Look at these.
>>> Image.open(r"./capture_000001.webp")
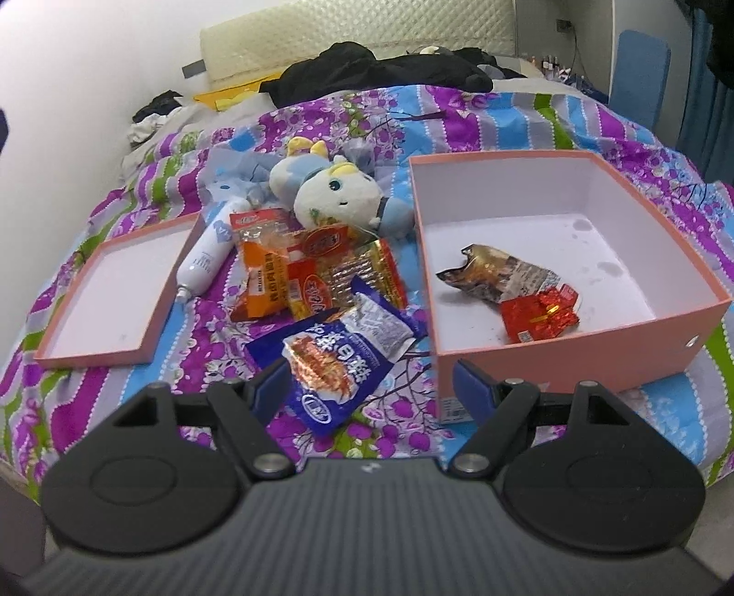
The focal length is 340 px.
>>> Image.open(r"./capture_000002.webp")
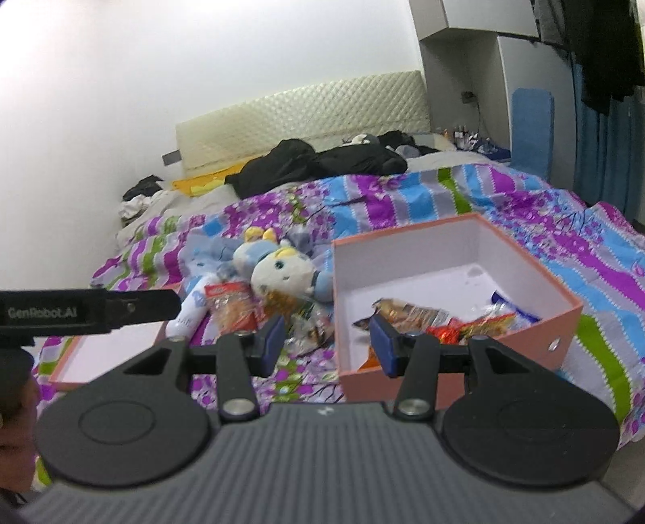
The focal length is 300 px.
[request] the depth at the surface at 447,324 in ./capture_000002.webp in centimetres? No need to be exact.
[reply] 44 cm
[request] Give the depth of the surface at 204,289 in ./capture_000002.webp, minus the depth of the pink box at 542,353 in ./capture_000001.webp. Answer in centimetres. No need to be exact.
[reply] 43 cm
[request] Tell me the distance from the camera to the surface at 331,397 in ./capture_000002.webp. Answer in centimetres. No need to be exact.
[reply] 39 cm
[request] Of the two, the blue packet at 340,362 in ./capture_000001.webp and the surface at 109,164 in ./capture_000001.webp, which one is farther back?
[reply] the surface at 109,164 in ./capture_000001.webp
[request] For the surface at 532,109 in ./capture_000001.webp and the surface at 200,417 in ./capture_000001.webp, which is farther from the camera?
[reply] the surface at 532,109 in ./capture_000001.webp
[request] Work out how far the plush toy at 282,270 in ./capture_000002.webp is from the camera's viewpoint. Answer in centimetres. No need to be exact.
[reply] 56 cm
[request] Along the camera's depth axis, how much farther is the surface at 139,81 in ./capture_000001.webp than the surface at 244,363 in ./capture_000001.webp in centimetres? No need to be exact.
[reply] 111 cm
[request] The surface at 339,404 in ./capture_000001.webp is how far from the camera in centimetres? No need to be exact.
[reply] 30 cm
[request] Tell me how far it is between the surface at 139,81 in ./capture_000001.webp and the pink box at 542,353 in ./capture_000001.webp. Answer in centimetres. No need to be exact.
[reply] 244 cm
